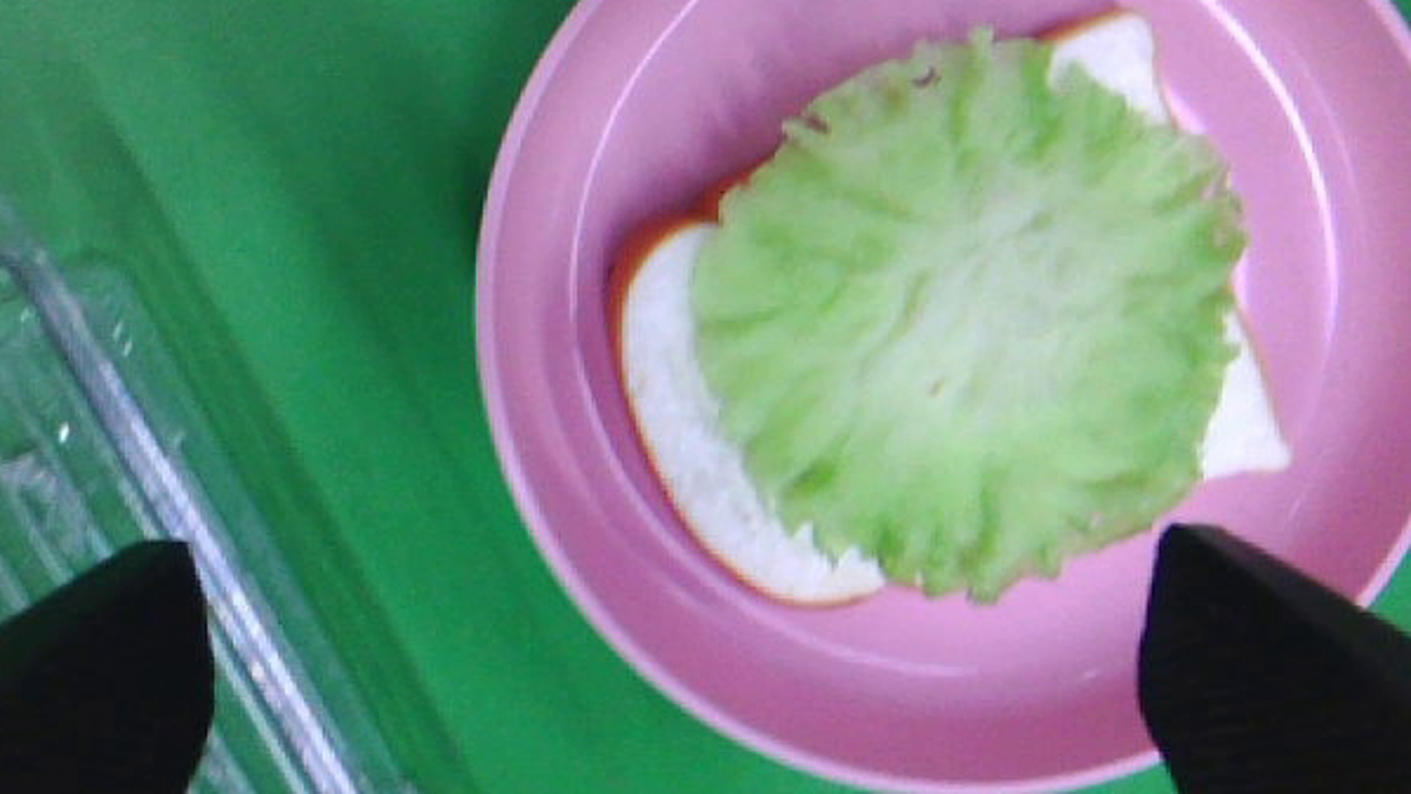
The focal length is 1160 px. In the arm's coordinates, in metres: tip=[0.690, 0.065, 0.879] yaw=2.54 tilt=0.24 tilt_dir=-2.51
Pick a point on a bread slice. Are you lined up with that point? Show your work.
Bread slice: at (698, 465)
Where the gripper would land: (617, 378)
Offset right in the image ≈ 0.017 m
Offset up in the image ≈ -0.018 m
Image right, in the arm's axes = (cos(yaw), sin(yaw)) = (cos(2.54), sin(2.54)) = (-0.824, 0.566)
Image up, in the arm's axes = (-sin(yaw), cos(yaw)) = (-0.566, -0.824)
Move = offset right × image right + offset up × image up = 0.017 × (-0.824, 0.566) + (-0.018) × (-0.566, -0.824) = (-0.004, 0.024) m
Target = tip + move = (0.690, 0.065) + (-0.004, 0.024) = (0.686, 0.089) m
Length of the move = √((-0.004)² + 0.024²) = 0.024 m
Lined up (within 0.02 m)? 0.024 ≥ 0.02, so no
